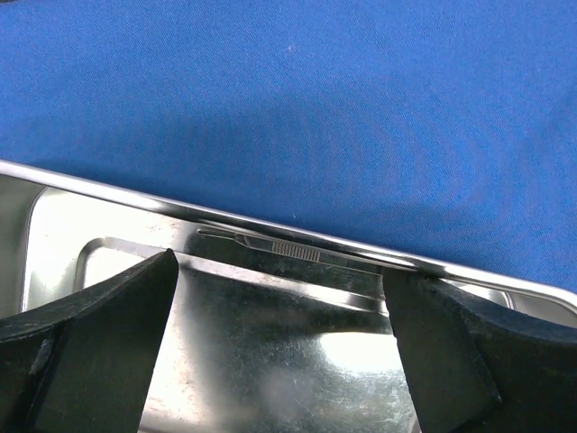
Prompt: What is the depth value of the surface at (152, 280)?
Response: 0.124 m.

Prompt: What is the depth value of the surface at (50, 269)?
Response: 0.166 m.

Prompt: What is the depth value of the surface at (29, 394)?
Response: 0.065 m.

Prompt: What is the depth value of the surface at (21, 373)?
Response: 0.063 m.

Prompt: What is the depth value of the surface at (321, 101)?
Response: 0.145 m.

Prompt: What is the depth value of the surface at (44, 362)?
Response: 0.069 m.

